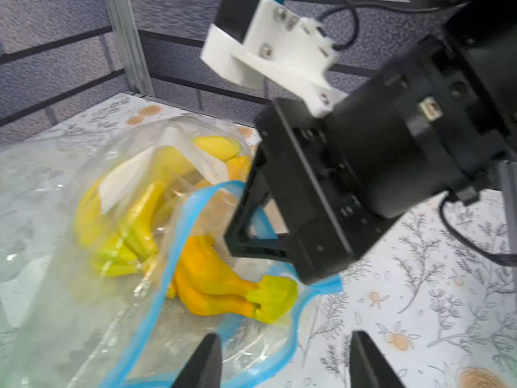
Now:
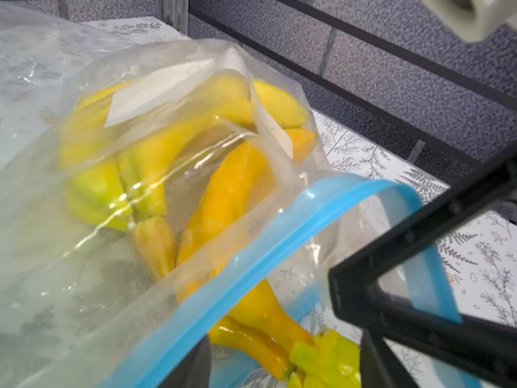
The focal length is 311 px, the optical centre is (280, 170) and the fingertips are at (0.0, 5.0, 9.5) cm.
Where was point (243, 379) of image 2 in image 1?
[236, 329]
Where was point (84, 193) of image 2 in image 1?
[105, 257]
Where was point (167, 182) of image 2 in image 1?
[154, 232]
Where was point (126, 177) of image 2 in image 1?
[127, 239]
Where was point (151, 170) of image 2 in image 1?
[140, 229]
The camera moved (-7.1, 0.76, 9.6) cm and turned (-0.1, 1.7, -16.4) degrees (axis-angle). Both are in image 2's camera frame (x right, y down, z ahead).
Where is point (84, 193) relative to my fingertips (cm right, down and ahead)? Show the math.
In image 1: (105, 257)
Lens distortion: small, but non-square pixels can throw off triangulation
Estimated depth ~ 18.4 cm
Right of the camera = (x - centre x) * depth / focal length = (84 - 280) * 18.4 / 311 = -11.6 cm
Down from the camera = (y - centre y) * depth / focal length = (193 - 170) * 18.4 / 311 = 1.4 cm
From the fingertips = (right, down, depth) - fingertips = (-11.6, 1.4, 18.4) - (0.0, 5.0, 9.5) = (-11.6, -3.6, 8.9) cm
Between the fingers? no
